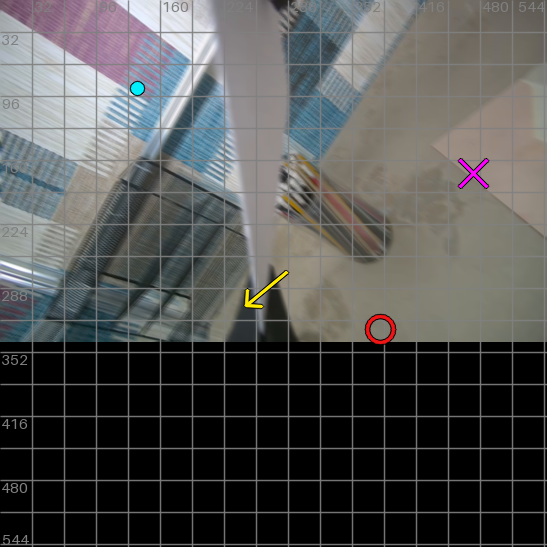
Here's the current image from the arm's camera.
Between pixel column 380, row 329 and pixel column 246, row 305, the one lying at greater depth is pixel column 380, row 329.
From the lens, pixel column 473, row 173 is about 24 centimetres away.
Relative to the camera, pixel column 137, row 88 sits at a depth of 44 centimetres.
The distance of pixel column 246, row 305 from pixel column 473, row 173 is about 32 centimetres.
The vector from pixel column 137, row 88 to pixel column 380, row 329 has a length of 59 centimetres.
